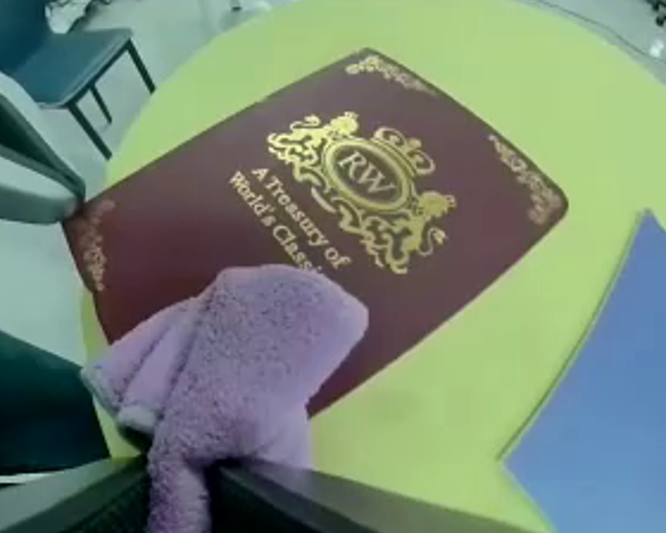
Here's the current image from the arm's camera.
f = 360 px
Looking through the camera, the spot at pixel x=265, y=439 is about 9.9 cm away.
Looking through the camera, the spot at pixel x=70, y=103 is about 73.6 cm away.
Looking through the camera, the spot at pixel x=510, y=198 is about 18.2 cm away.
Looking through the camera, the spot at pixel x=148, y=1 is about 181.6 cm away.
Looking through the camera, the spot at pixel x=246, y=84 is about 27.6 cm away.
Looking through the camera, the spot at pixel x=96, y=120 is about 124.4 cm away.
